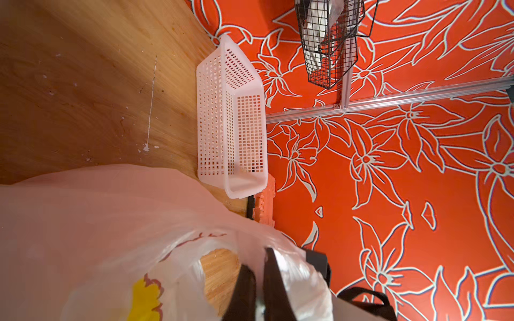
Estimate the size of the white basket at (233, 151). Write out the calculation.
Actual size ≈ 34.5 cm
Opposite edges: (230, 38), (233, 198)
Size in pixels = √((233 - 230)² + (198 - 38)²) = 160 px
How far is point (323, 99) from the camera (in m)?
0.825
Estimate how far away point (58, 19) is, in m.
0.221
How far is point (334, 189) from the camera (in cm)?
76.1
